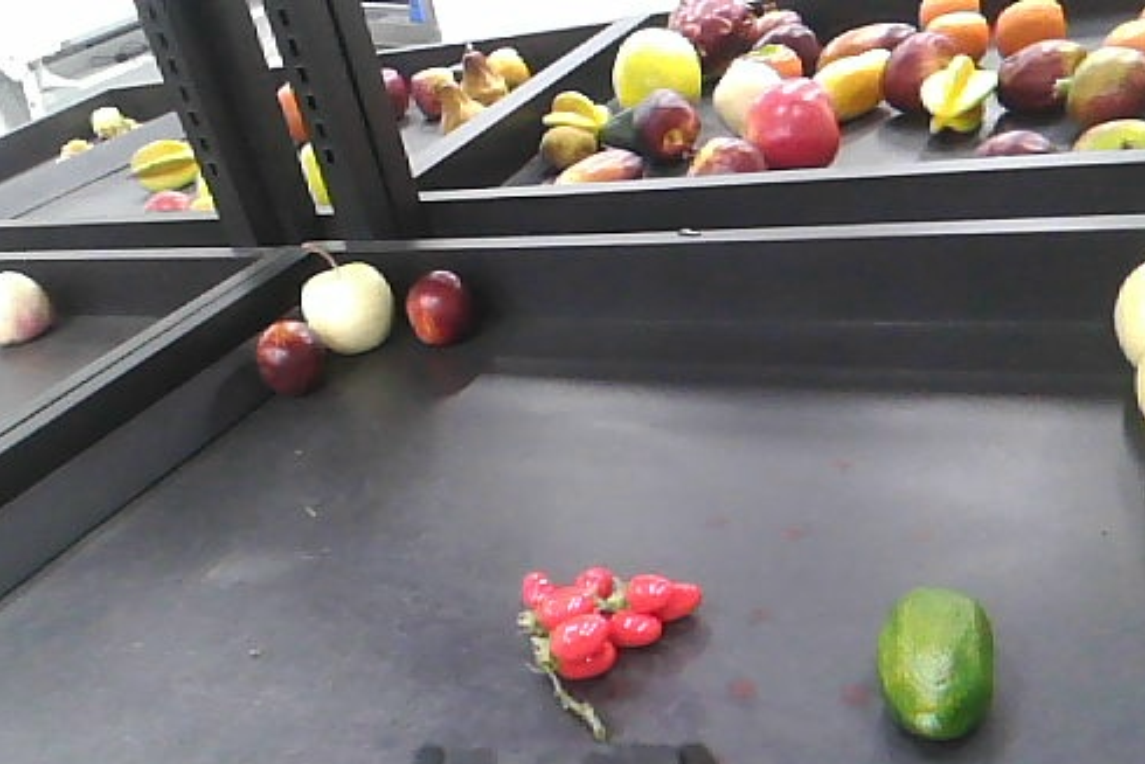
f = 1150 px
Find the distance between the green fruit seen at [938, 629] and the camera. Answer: ~51.3 cm
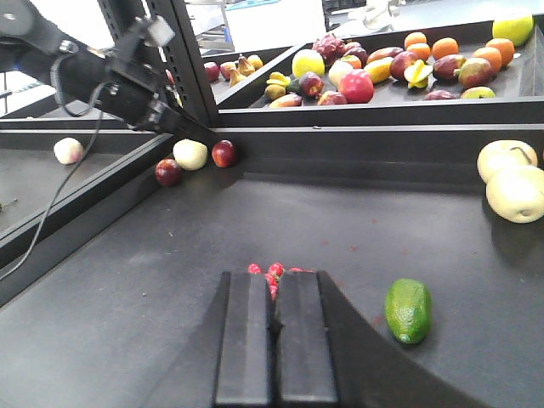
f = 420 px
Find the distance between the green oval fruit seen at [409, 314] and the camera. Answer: ~45.3 cm
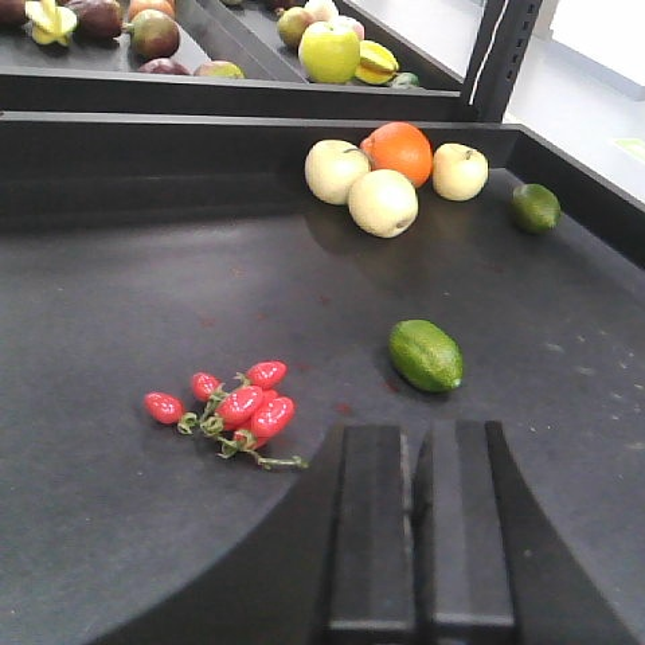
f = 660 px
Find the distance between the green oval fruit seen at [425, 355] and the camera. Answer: ~58.2 cm
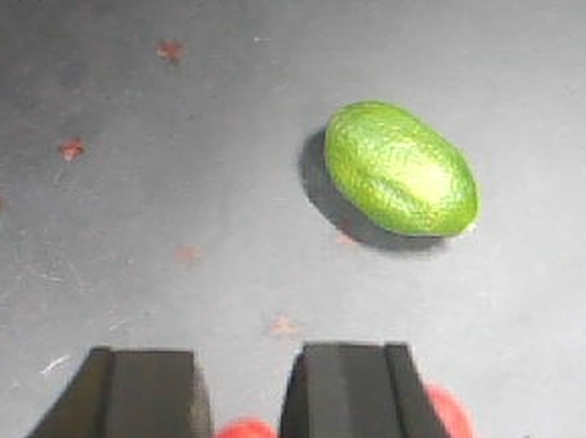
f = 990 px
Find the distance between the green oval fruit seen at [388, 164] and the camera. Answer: ~46.4 cm
